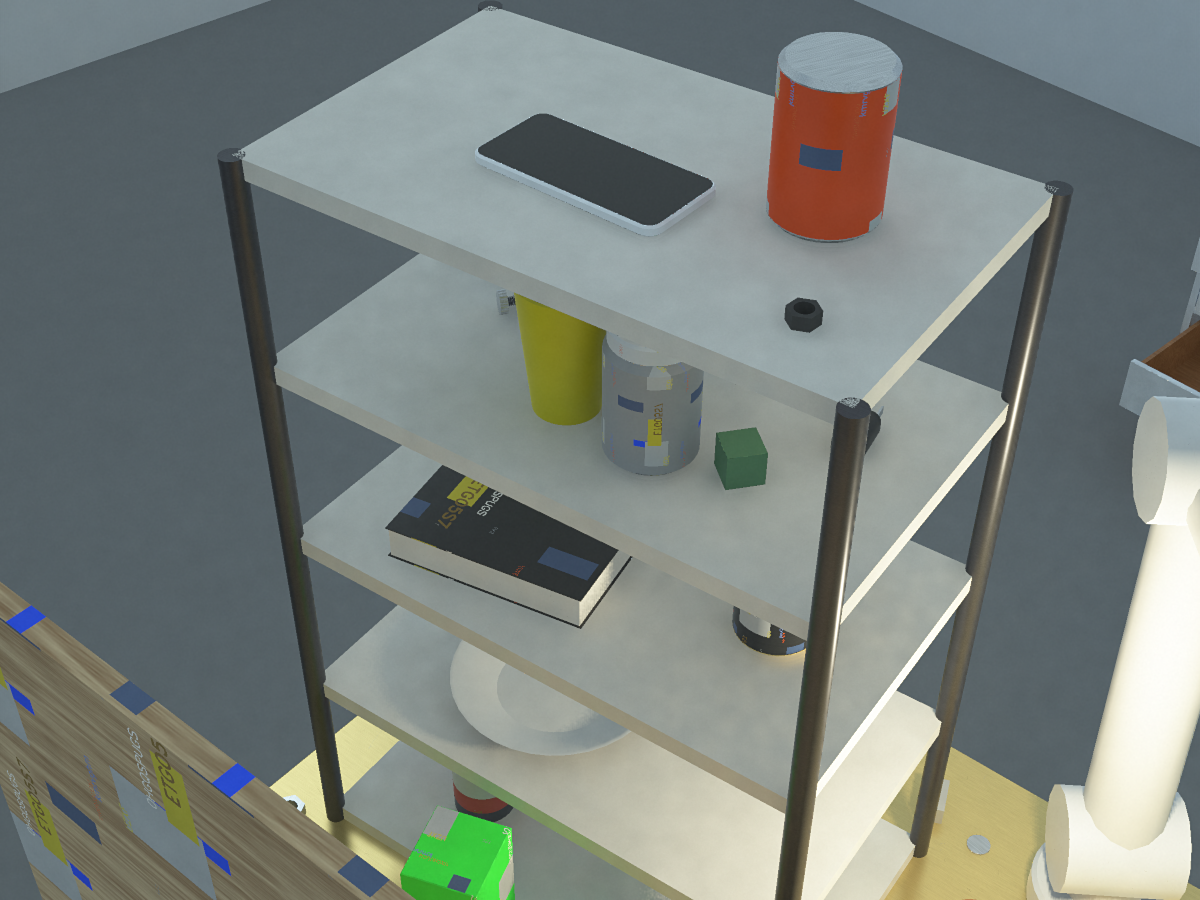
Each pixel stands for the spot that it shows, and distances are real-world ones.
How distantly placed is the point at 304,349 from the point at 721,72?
10.798 ft

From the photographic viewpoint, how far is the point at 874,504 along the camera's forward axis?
109.4 cm

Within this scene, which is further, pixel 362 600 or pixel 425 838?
pixel 362 600

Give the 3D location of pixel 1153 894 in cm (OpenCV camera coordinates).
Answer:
(47.3, 38.0, 139.6)

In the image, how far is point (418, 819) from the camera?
1534 mm

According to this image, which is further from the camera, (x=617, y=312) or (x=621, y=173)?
(x=621, y=173)

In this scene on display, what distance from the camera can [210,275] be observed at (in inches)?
141.49

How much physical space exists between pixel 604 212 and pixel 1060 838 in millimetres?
734

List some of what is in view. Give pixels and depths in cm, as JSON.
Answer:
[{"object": "jar", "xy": [649, 408], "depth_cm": 107.0}, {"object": "cube", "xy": [740, 458], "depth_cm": 108.8}]

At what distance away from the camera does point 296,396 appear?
10.719 ft

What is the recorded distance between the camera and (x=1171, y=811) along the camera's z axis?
139.3 centimetres

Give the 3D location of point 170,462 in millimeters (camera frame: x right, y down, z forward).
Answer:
(-817, 24, 3111)

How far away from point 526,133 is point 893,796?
63.2cm

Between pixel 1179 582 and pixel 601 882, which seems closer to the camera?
pixel 1179 582

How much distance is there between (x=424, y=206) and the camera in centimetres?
105.0

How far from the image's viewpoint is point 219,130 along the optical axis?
408.6 centimetres

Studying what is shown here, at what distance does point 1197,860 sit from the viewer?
95.56 inches

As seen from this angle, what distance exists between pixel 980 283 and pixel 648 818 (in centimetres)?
54.7
